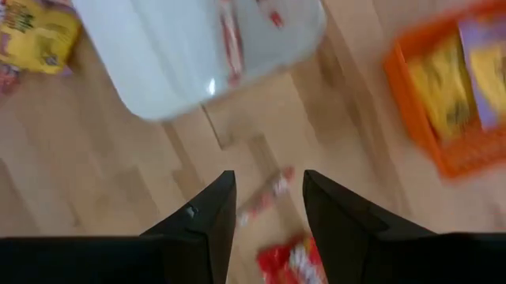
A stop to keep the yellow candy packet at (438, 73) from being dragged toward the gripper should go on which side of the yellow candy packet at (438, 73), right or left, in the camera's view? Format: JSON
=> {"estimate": "left"}
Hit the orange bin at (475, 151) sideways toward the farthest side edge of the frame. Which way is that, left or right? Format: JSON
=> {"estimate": "left"}
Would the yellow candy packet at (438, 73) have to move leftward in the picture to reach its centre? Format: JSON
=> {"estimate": "yes"}
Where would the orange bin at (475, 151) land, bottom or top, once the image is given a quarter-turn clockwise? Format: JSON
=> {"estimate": "bottom"}
